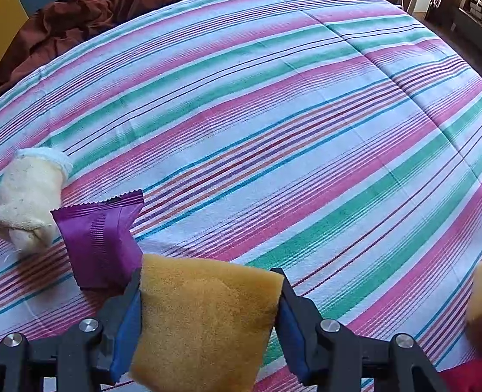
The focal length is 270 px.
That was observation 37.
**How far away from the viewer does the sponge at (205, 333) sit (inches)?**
~3.7in.

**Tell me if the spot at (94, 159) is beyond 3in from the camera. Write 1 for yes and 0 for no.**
1

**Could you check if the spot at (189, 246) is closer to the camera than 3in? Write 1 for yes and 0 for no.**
0

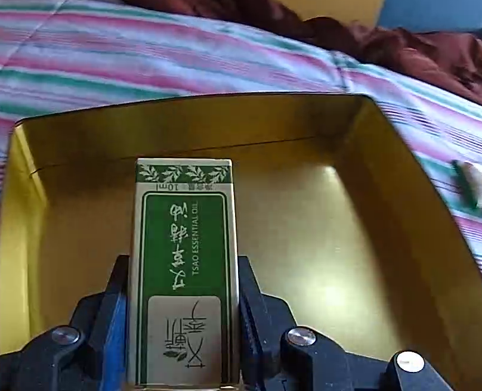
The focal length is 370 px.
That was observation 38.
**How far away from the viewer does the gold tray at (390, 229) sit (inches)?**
~10.8in.

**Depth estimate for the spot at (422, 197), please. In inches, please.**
~9.8in.

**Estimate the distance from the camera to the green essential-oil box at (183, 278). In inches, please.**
~3.9in.

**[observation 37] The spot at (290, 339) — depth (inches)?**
~3.2in.

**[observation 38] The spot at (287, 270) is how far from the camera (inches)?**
~9.4in.

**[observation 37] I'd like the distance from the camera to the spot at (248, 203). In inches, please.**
~6.7in.

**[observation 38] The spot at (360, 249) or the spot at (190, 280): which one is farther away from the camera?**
The spot at (360, 249).

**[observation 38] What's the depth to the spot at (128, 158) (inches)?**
~10.1in.

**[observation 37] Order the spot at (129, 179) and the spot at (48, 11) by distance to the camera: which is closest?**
The spot at (129, 179).

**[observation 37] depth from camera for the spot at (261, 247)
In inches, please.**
~6.2in.

